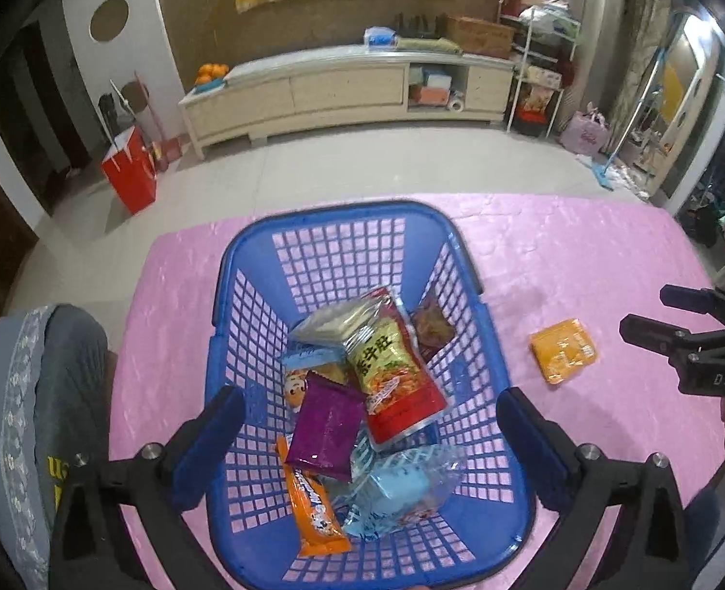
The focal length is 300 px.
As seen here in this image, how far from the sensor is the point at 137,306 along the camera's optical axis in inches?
13.35

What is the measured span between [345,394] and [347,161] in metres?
1.22

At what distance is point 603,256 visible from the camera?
1.194ft

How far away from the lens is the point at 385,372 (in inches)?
9.02

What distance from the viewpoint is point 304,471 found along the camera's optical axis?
18.4 centimetres

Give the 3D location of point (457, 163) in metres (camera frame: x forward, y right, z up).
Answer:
(1.178, 0.418, 0.587)

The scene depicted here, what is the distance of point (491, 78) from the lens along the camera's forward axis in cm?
112.9

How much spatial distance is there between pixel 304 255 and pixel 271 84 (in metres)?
1.34

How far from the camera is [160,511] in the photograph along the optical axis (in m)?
0.04

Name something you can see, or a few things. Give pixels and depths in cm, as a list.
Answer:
- blue plastic lattice basket (345, 246): 24.8 cm

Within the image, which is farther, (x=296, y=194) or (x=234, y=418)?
(x=296, y=194)

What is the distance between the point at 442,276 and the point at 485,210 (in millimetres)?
246

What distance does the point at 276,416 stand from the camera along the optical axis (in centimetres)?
22.2

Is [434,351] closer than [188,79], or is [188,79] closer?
[434,351]

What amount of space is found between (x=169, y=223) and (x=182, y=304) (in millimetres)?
1096

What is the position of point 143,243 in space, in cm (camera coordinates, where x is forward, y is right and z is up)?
(109.2, -102.6, 24.7)

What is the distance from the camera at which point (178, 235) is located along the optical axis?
0.41 m

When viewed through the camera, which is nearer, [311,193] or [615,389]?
[615,389]
